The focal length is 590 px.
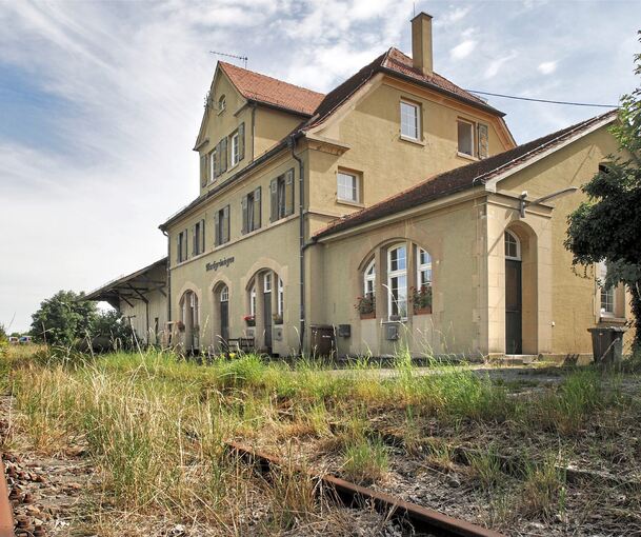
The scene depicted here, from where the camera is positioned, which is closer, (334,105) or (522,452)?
(522,452)

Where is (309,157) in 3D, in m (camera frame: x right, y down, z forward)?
(-0.35, -3.73, 19.92)

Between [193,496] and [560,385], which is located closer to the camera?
[193,496]

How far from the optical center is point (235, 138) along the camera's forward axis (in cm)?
2630

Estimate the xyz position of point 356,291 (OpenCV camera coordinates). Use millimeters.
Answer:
(1103, 697, 18281)

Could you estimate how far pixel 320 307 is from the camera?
19859 millimetres

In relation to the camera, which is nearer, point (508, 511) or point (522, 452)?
point (508, 511)

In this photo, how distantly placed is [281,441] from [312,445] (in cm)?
40

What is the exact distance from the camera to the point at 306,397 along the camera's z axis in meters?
7.26

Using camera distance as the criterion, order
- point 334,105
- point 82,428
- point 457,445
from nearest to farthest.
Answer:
point 457,445 < point 82,428 < point 334,105

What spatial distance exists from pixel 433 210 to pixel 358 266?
371 centimetres

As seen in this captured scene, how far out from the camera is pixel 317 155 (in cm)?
2006

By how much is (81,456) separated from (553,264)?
1347 cm

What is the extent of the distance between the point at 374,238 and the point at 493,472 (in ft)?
44.1

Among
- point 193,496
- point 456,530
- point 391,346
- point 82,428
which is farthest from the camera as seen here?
point 391,346

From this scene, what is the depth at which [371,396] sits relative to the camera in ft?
22.0

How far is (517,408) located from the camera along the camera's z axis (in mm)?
5324

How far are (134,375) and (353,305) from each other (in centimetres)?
1185

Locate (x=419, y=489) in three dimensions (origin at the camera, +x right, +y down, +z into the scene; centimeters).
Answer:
(70, 156, 420)

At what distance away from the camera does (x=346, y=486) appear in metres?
4.05

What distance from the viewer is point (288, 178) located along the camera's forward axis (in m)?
21.0

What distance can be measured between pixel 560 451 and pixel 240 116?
75.8ft

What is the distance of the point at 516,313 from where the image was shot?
15.4 metres
